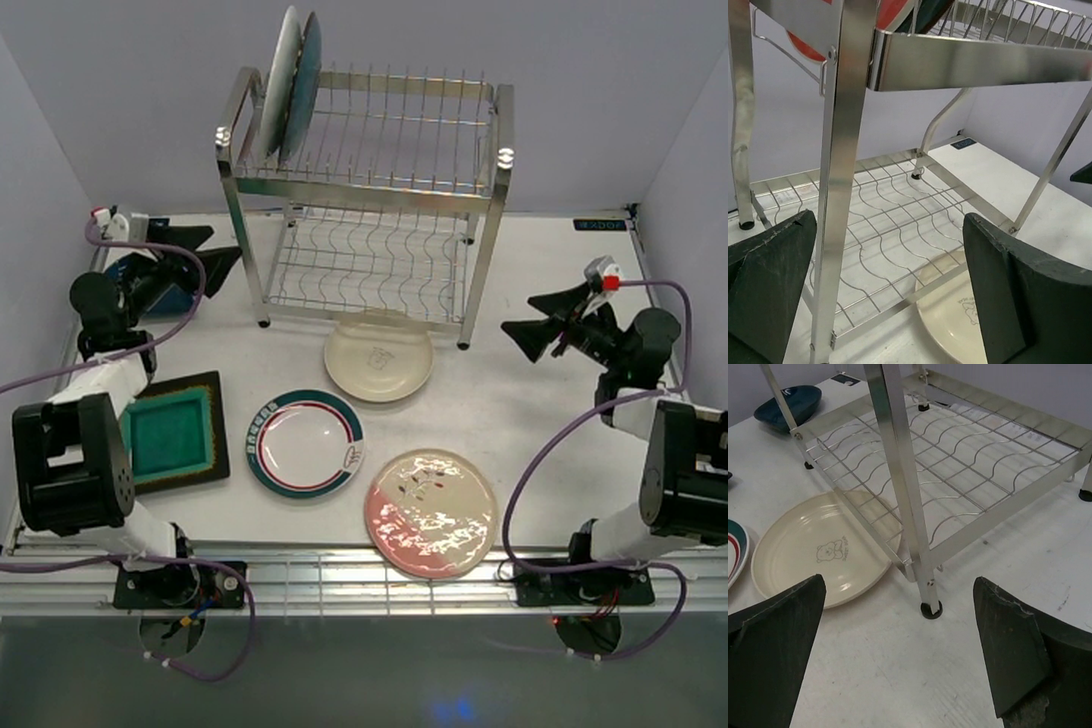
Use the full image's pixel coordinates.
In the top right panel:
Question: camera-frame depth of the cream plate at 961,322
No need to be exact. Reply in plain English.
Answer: The z-distance from the camera to the cream plate at 961,322 is 43 cm.

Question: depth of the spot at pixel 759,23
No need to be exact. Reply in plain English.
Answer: The z-distance from the camera to the spot at pixel 759,23 is 40 cm.

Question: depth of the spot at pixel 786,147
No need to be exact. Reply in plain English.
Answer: The z-distance from the camera to the spot at pixel 786,147 is 55 cm.

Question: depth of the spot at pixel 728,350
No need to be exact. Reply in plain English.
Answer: The z-distance from the camera to the spot at pixel 728,350 is 8 cm.

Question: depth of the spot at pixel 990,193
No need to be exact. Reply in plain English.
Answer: The z-distance from the camera to the spot at pixel 990,193 is 74 cm.

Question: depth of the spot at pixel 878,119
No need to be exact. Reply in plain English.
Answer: The z-distance from the camera to the spot at pixel 878,119 is 68 cm.

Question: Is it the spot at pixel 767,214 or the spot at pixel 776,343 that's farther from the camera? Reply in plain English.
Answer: Of the spot at pixel 767,214 and the spot at pixel 776,343, the one with the larger depth is the spot at pixel 767,214.

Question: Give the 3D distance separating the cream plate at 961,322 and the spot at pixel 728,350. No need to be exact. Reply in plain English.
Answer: Measured in 3D, the distance from the cream plate at 961,322 to the spot at pixel 728,350 is 41 cm.

